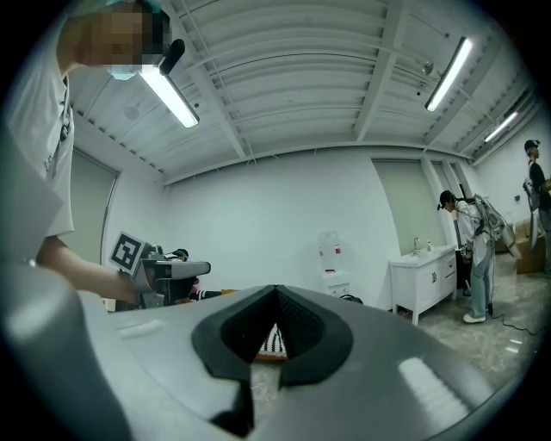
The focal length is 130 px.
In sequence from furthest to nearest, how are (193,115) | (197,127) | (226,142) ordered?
1. (226,142)
2. (197,127)
3. (193,115)

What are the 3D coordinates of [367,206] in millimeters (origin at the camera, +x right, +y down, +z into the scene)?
(1323, -211, 1644)

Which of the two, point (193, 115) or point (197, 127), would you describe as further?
point (197, 127)

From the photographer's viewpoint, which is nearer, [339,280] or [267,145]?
[339,280]

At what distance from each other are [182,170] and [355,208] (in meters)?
3.122

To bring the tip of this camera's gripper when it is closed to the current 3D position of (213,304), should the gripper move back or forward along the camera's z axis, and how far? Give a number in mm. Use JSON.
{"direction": "back", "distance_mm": 35}

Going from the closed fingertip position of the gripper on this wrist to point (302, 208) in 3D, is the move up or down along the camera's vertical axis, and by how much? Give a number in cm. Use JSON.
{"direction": "up", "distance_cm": 22.2}

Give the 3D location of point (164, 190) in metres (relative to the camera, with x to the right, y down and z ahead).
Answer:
(-2.408, -0.657, 2.291)

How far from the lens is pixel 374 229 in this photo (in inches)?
61.10

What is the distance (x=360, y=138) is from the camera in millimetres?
1638

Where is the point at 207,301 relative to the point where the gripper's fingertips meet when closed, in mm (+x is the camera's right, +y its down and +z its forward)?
(-40, 2, -31)

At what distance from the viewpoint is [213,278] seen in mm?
1745

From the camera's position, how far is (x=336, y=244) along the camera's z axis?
1.348 m

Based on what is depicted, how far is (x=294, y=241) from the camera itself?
1.699 m

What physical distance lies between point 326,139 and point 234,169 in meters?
1.629

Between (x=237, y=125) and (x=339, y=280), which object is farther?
(x=237, y=125)

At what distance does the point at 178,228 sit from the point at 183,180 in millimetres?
1045

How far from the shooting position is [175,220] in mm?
2130

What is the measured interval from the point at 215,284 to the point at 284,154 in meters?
2.350

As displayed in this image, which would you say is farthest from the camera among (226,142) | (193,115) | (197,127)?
(226,142)

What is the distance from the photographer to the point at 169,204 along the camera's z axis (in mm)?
2268

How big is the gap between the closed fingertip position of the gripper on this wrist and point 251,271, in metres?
1.738

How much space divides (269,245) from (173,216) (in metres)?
2.015

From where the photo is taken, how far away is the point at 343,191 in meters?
1.754

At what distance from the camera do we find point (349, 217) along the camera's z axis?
65.08 inches

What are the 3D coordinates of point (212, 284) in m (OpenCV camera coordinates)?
(-0.949, 0.958, 1.727)

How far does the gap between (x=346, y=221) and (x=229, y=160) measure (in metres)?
2.026
